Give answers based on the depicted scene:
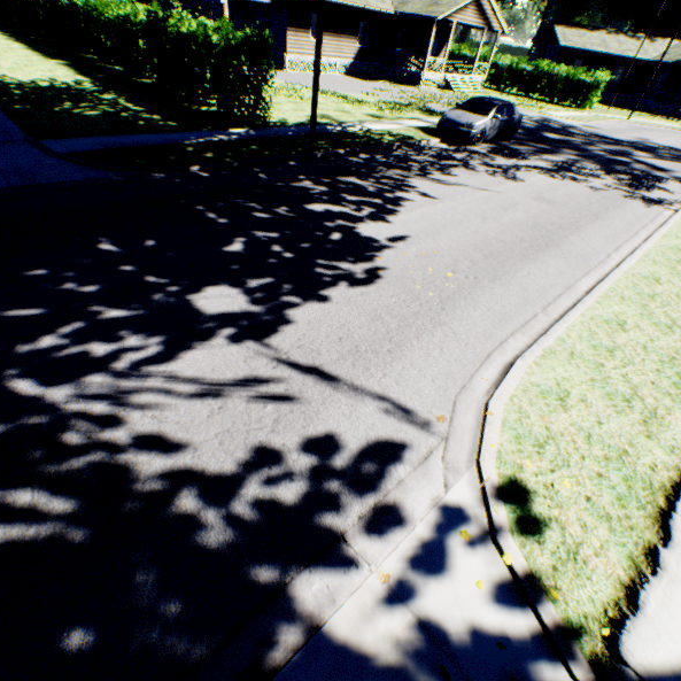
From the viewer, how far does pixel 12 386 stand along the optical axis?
12.8 ft

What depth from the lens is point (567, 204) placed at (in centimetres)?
1137

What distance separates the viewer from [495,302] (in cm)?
649

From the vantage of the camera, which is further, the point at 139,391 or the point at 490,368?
the point at 490,368

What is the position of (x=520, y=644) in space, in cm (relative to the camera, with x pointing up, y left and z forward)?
(-227, -135, 274)

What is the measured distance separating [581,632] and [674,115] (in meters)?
63.2

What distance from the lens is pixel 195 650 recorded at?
2504mm

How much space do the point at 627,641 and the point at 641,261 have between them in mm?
8462

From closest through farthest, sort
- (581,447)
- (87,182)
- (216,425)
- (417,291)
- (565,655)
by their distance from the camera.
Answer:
(565,655) → (216,425) → (581,447) → (417,291) → (87,182)

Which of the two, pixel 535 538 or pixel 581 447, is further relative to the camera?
pixel 581 447

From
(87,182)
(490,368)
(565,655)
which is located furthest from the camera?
(87,182)

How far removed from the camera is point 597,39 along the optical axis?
141 feet

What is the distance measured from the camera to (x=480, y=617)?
285cm

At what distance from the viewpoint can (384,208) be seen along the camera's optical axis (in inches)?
361

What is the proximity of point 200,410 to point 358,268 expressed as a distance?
156 inches

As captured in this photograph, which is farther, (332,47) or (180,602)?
(332,47)

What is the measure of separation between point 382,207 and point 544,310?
184 inches

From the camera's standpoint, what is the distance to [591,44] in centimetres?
4214

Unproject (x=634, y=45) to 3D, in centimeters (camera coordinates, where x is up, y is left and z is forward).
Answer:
(3449, -3433, 4295)

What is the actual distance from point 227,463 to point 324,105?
20.5 m

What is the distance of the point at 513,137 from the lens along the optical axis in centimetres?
1904

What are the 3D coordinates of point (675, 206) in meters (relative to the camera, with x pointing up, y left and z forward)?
(4.74, -11.81, 12.95)

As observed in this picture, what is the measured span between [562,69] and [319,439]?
4627cm
